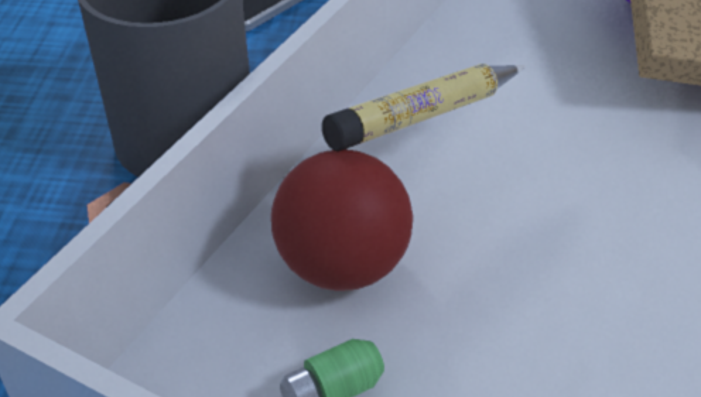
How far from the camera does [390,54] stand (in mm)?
597

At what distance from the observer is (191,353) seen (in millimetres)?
445

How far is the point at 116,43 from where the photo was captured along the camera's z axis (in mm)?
466

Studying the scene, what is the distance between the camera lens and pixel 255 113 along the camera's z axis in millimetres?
474

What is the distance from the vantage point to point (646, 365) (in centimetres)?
43.6

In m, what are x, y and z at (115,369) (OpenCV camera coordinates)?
(-0.105, 0.076, 0.440)

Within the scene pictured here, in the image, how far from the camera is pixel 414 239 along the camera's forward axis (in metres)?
0.493

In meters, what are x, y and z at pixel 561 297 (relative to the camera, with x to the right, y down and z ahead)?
(0.102, 0.048, 0.465)

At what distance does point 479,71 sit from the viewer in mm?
483

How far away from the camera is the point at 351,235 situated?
42.5cm

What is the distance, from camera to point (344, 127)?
43.8cm
